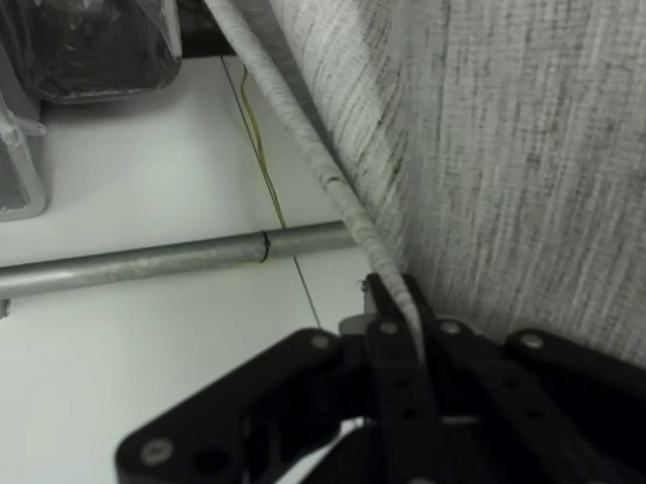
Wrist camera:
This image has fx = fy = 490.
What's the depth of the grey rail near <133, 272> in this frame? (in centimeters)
approximately 70.1 centimeters

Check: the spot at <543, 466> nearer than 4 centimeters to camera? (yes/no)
no

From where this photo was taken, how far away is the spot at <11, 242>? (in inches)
approximately 32.4 inches

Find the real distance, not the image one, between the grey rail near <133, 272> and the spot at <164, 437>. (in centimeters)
approximately 66.1 centimeters

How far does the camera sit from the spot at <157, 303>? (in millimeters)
approximately 736 millimeters

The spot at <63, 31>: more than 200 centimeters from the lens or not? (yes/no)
no

